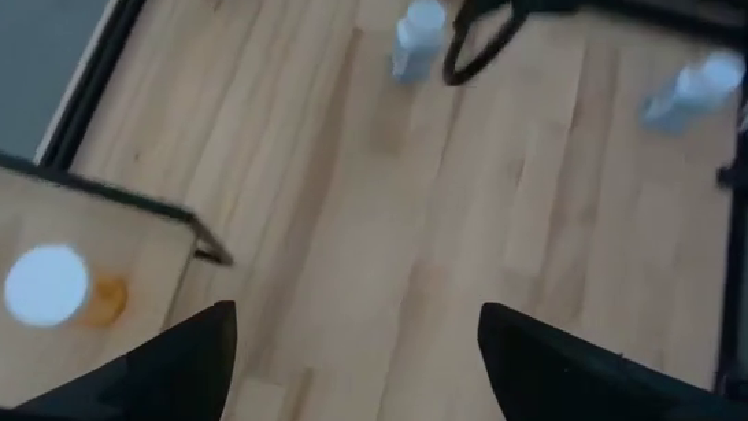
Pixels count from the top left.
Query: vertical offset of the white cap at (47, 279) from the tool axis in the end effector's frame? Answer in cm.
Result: down by 4.2cm
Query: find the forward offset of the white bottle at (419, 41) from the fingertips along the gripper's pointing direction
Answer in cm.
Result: about 40.4cm
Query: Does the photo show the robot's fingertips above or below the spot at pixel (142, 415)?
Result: above
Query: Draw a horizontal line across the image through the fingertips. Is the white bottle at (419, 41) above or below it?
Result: above
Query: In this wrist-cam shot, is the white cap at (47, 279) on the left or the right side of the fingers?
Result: left
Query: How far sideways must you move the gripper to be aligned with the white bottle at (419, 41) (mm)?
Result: right by 85mm
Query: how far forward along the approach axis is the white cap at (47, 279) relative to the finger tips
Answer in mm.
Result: about 123mm
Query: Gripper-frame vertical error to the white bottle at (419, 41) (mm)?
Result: up by 101mm
